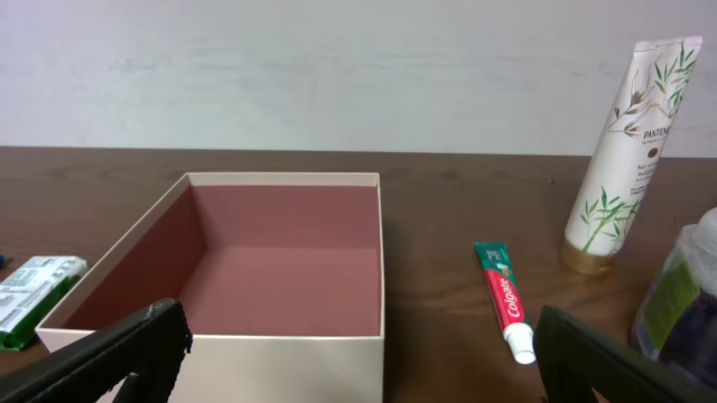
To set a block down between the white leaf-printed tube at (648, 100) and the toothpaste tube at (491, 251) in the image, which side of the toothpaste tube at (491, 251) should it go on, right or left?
Right

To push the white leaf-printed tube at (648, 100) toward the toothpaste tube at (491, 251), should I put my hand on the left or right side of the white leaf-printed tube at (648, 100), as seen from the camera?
Right

